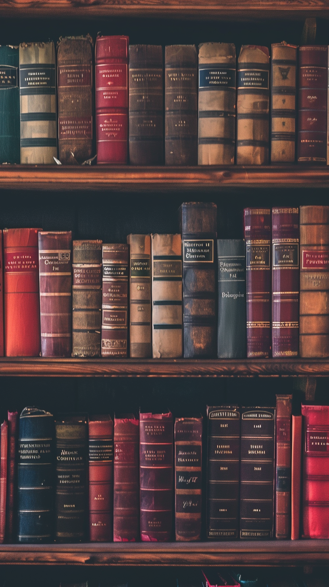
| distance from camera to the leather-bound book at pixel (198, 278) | 1116 millimeters |
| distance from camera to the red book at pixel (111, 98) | 1098 millimeters |
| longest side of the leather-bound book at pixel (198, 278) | 261 millimeters |
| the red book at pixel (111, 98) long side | 209 millimeters |
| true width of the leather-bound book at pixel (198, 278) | 54 millimeters |
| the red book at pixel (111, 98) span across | 51 millimeters |
